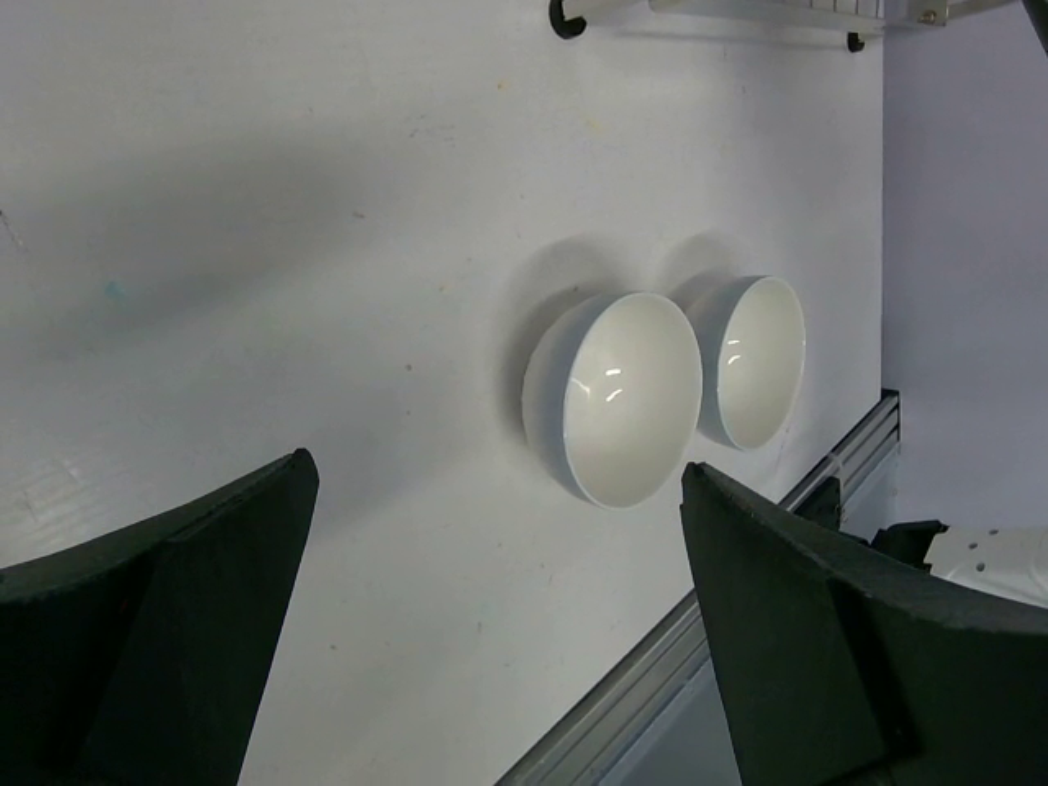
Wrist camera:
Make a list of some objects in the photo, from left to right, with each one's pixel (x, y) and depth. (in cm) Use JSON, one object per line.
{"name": "white bowl", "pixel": [611, 398], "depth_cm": 40.9}
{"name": "white bowl", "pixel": [750, 331], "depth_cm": 46.7}

